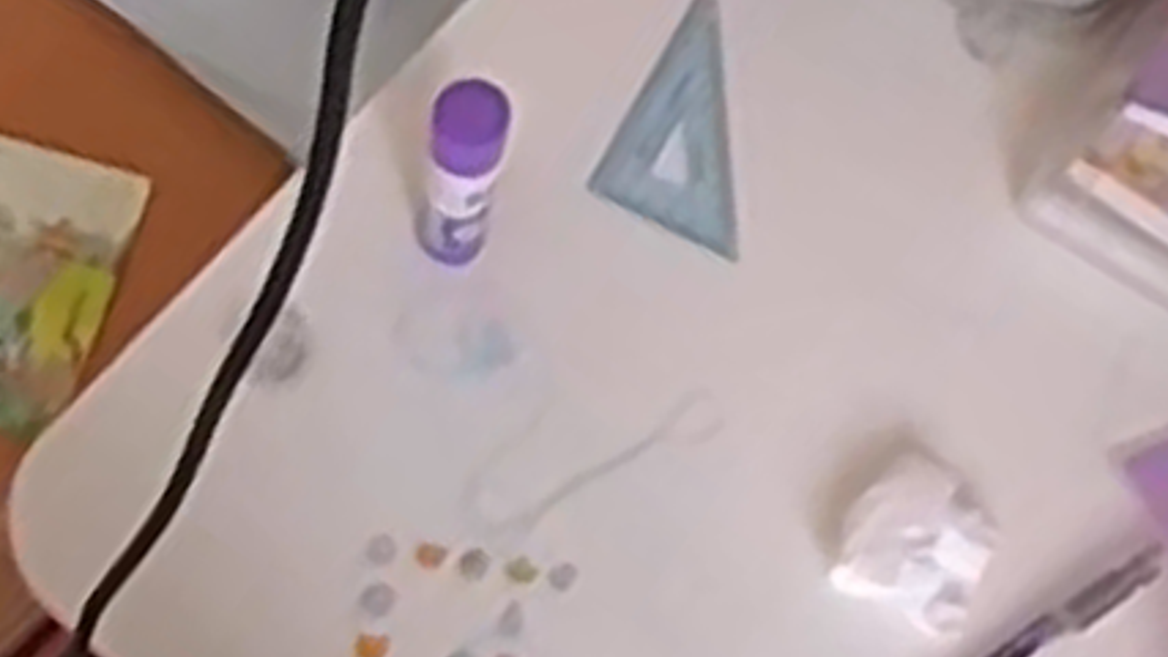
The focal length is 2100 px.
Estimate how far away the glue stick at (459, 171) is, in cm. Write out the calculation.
Opposite edges: (477, 76), (446, 265)
Real span ≈ 7.6 cm
Apparent span = √((477 − 446)² + (265 − 76)²) = 192 px
Depth = focal length × real span / apparent span = 2100 × 7.6 / 192 = 83.1 cm
